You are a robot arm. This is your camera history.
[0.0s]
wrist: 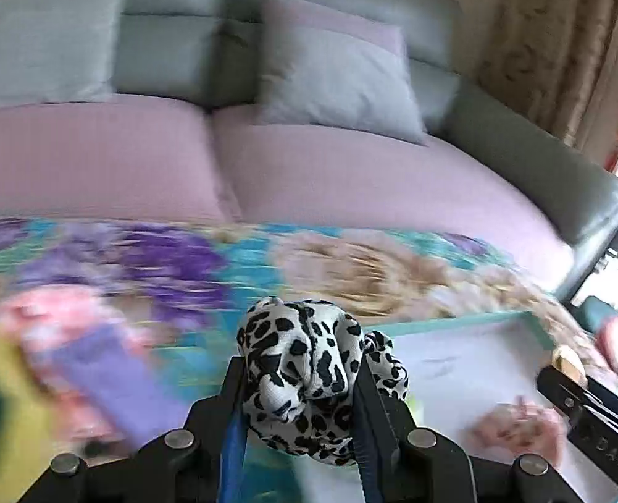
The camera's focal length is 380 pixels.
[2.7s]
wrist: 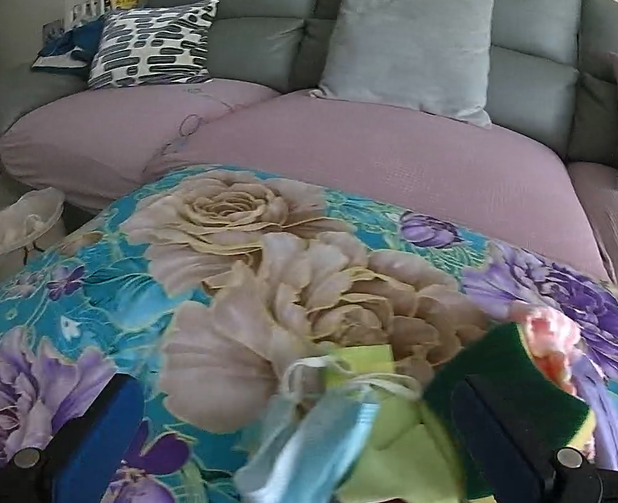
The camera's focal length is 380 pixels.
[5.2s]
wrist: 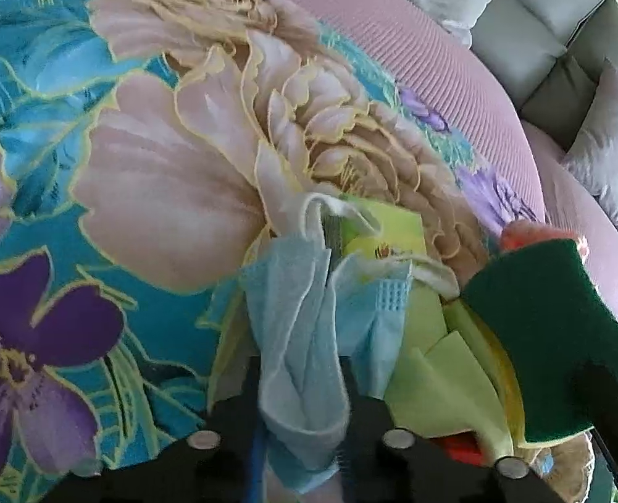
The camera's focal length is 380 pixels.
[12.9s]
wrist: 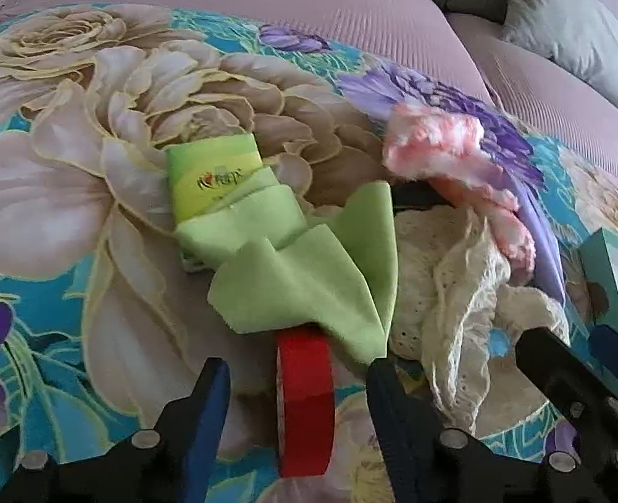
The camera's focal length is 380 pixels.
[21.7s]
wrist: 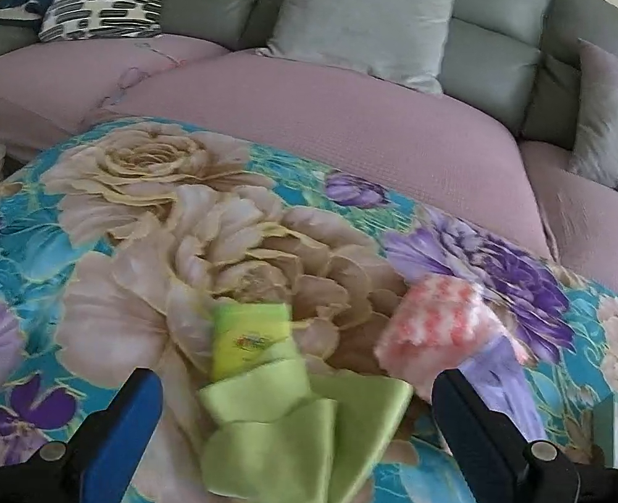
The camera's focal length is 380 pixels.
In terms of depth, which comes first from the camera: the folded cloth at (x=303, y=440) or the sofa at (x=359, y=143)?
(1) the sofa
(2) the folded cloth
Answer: 2
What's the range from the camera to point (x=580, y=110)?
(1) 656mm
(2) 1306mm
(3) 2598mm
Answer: 1
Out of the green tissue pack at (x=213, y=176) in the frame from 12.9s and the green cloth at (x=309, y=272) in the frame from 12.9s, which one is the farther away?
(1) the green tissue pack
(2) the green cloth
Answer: 1
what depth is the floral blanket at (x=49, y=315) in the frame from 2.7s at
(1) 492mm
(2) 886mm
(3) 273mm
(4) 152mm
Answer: 3
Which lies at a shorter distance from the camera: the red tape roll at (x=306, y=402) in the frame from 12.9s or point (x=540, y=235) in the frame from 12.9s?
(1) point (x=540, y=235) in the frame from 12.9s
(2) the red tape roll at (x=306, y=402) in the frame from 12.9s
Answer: 2
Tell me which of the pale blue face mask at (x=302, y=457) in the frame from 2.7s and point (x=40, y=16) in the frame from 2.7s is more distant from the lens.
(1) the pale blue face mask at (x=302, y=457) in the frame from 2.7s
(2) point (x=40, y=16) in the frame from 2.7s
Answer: 2
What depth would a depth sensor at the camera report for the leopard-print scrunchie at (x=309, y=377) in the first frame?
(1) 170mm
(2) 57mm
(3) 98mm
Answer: 3
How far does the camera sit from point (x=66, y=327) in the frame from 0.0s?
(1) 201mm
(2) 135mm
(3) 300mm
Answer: 1
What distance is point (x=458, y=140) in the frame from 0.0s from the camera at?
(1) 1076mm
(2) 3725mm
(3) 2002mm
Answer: 1
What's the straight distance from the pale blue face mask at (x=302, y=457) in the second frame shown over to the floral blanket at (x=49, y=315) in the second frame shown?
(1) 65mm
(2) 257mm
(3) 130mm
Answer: 2
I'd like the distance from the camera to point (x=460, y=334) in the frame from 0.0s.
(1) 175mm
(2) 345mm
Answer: 2
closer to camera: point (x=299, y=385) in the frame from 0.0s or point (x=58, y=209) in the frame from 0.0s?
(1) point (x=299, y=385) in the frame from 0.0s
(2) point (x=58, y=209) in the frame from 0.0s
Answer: 1
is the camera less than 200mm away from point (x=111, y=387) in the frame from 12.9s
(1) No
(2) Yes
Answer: 2
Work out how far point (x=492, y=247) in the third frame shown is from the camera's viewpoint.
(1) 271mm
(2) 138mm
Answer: 1
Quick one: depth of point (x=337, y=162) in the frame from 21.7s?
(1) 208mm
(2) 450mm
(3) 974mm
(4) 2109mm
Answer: 2
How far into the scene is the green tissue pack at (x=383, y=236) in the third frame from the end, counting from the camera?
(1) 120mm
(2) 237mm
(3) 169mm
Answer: 3
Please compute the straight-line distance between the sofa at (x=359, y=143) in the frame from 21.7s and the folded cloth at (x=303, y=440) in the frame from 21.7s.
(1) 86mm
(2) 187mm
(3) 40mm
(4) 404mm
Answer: 4
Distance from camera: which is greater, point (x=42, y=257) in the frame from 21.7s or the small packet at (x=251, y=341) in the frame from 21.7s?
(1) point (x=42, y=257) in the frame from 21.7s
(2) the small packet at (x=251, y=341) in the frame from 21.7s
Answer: 1
